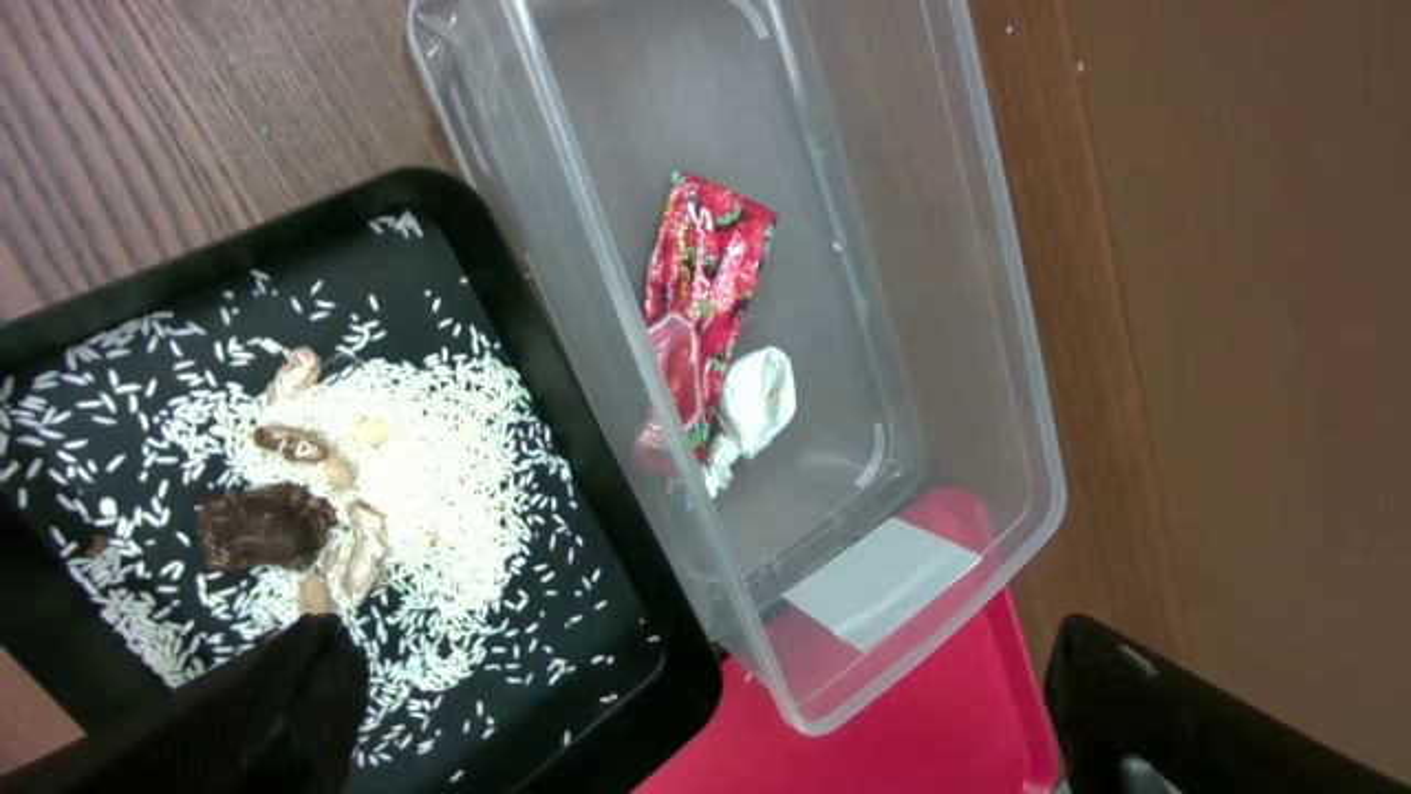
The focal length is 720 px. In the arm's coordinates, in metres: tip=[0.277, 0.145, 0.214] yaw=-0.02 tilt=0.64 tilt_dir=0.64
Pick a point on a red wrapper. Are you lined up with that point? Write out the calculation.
Red wrapper: at (717, 223)
Going straight down, the gripper lands at: (421, 438)
Gap right in the image ≈ 0.129 m
Gap up in the image ≈ 0.095 m
Image right, in the arm's axes = (cos(yaw), sin(yaw)) = (cos(-0.02), sin(-0.02)) = (1.000, -0.020)
Image up, in the arm's axes = (-sin(yaw), cos(yaw)) = (0.020, 1.000)
Move = gap right × image right + gap up × image up = 0.129 × (1.000, -0.020) + 0.095 × (0.020, 1.000) = (0.131, 0.092) m
Goal = tip + move = (0.277, 0.145) + (0.131, 0.092) = (0.408, 0.237) m
Distance to move = √(0.131² + 0.092²) = 0.160 m
Lined up (within 0.02 m)? 0.160 ≥ 0.02, so no
